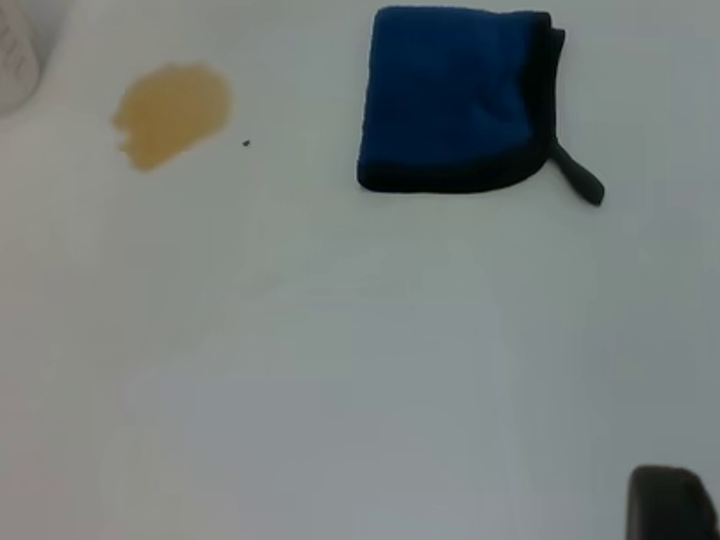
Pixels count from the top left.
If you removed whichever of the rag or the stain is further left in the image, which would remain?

The rag

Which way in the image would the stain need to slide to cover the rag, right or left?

Right

